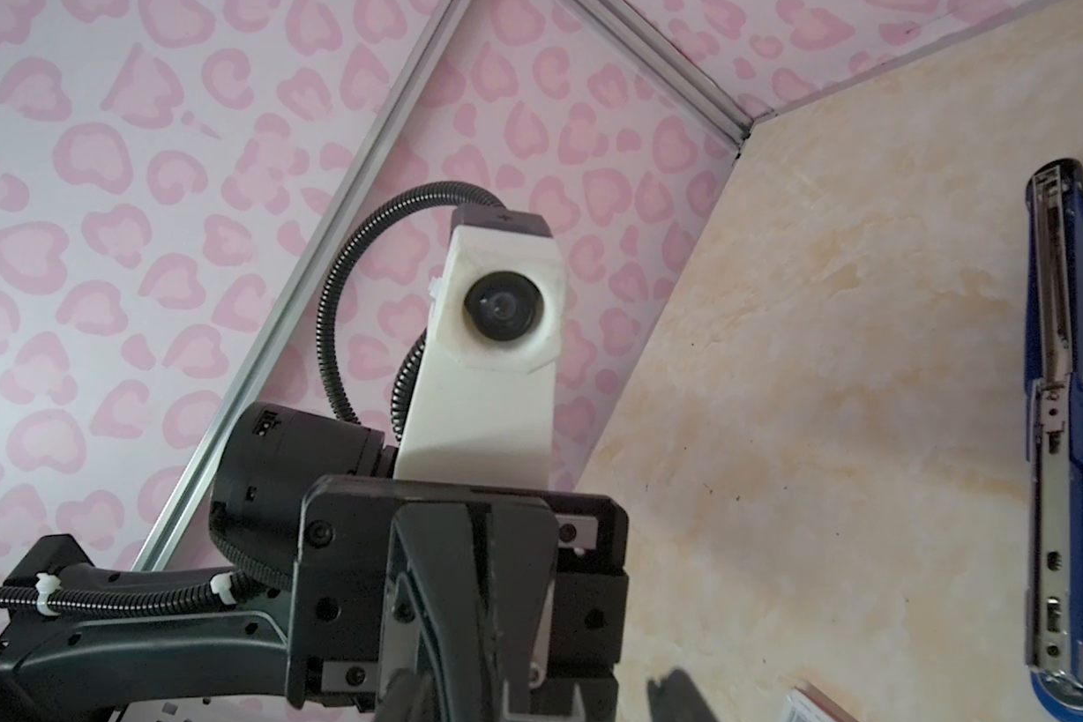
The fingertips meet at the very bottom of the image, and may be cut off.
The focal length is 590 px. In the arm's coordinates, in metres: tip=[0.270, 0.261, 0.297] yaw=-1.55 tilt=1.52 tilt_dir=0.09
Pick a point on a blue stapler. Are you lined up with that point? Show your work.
Blue stapler: pixel (1079, 645)
Going straight down, the gripper lands at: (530, 705)
Error right in the image: about 0.022 m
Error up in the image: about 0.099 m
Image right, in the arm's axes = (cos(yaw), sin(yaw)) = (cos(-1.55), sin(-1.55)) = (0.021, -1.000)
Image up, in the arm's axes = (-sin(yaw), cos(yaw)) = (1.000, 0.021)
Move = error right * image right + error up * image up = 0.022 * (0.021, -1.000) + 0.099 * (1.000, 0.021) = (0.099, -0.020) m
Target = tip + move = (0.270, 0.261) + (0.099, -0.020) = (0.369, 0.241) m
Length of the move = sqrt(0.099^2 + (-0.020)^2) = 0.101 m
Lined up (within 0.02 m)? 0.101 >= 0.02, so no
